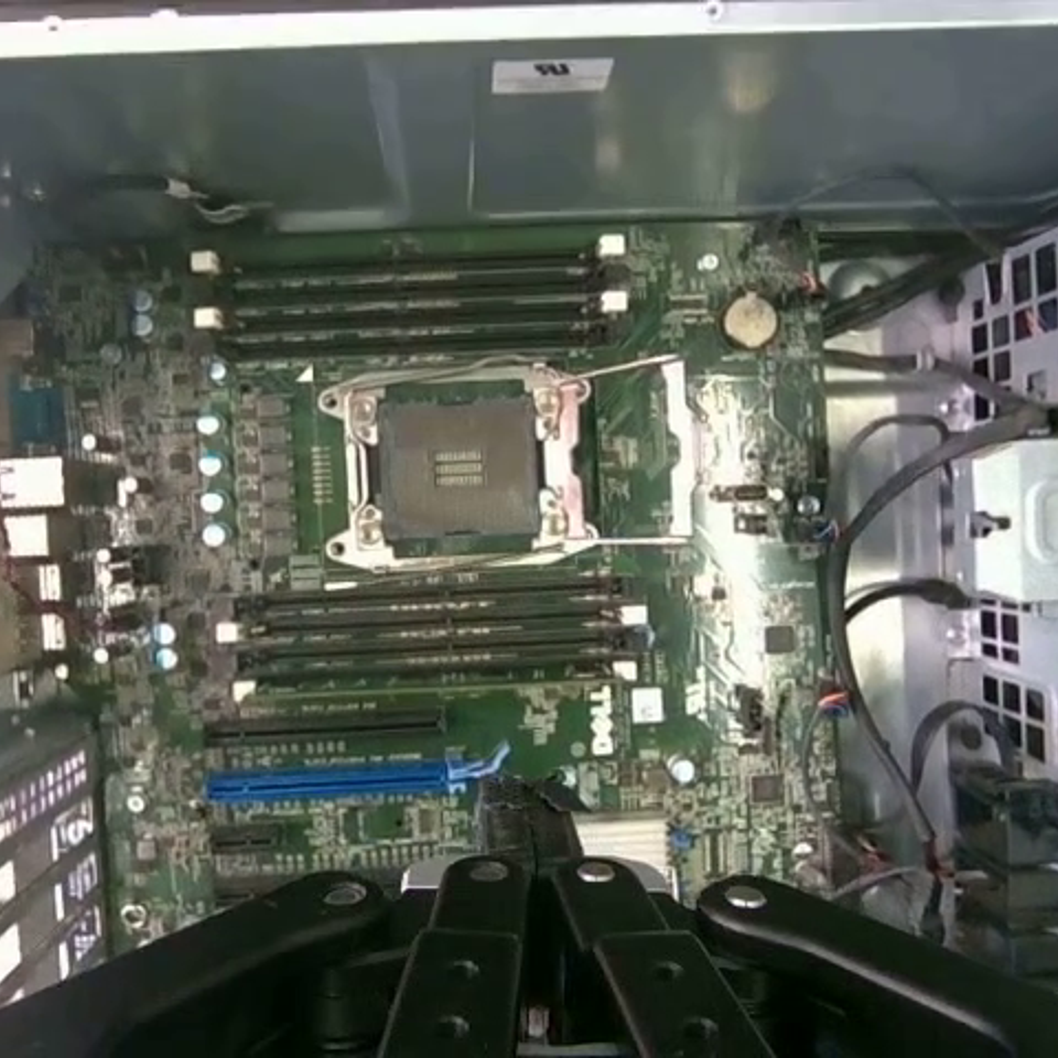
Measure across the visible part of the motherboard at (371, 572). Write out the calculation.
Physical span ≈ 28.8 cm
Endpoints: (46, 599), (828, 535)
Apparent span = sqrt((828 - 46)^2 + (599 - 535)^2) = 785 px
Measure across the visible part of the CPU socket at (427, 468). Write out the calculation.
Physical span ≈ 8.5 cm
Endpoints: (347, 472), (572, 462)
Apparent span = sqrt((572 - 347)^2 + (472 - 462)^2) = 225 px
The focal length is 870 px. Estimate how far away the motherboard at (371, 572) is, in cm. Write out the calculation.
Distance = focal length * physical span / apparent span = 870 * 28.8 / 785 = 31.9 cm
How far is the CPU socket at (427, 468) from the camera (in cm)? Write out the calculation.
Distance = focal length * physical span / apparent span = 870 * 8.5 / 225 = 32.9 cm
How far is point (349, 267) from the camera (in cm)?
32.4
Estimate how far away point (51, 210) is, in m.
0.282
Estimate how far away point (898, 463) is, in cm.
35.0
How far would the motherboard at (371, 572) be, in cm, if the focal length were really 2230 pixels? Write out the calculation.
Distance = focal length * physical span / apparent span = 2230 * 28.8 / 785 = 81.8 cm
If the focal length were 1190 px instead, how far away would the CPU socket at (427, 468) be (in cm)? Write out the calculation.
Distance = focal length * physical span / apparent span = 1190 * 8.5 / 225 = 45.0 cm
